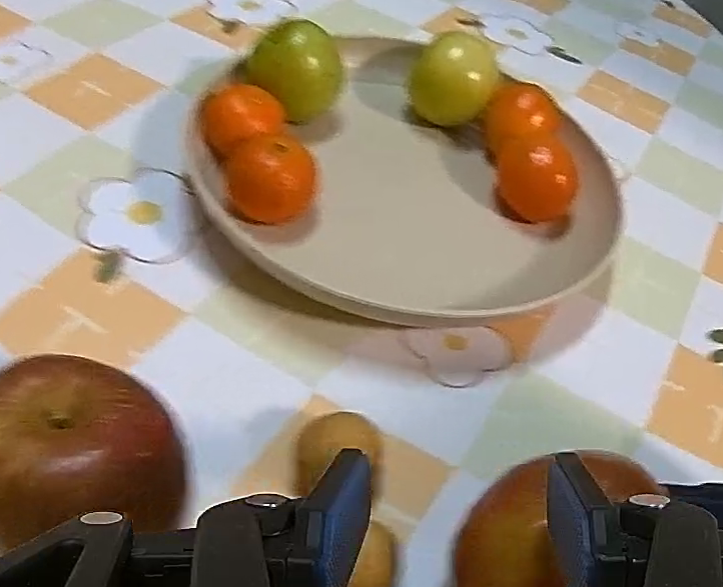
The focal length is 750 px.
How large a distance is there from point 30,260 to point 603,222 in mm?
242

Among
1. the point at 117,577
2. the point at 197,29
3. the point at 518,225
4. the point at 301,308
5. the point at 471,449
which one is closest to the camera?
the point at 117,577

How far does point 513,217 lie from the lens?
33.6cm

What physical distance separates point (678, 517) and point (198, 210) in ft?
0.82

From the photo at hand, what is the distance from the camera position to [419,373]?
272 mm

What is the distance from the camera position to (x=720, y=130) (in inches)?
17.72

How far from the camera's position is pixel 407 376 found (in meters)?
0.27

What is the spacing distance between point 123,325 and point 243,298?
0.05m

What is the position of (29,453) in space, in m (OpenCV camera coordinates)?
(-0.079, 0.037, 0.162)

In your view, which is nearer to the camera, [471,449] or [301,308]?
[471,449]

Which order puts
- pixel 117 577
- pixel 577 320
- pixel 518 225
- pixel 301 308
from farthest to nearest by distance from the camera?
pixel 518 225 → pixel 577 320 → pixel 301 308 → pixel 117 577

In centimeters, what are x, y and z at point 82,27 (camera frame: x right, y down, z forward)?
(-16.4, -15.2, 39.3)

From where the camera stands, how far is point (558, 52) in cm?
47.6

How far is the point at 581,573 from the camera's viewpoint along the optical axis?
4.17 inches

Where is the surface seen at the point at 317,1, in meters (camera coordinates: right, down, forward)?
(-0.032, -0.190, 0.464)

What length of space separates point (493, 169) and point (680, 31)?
333 mm

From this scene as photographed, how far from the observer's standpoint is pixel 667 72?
0.49 meters

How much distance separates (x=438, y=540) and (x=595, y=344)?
11.5cm

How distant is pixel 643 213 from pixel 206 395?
24.1 cm

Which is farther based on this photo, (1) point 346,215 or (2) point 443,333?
(1) point 346,215

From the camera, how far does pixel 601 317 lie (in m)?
0.31

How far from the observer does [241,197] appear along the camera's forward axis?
290mm

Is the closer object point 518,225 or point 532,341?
point 532,341
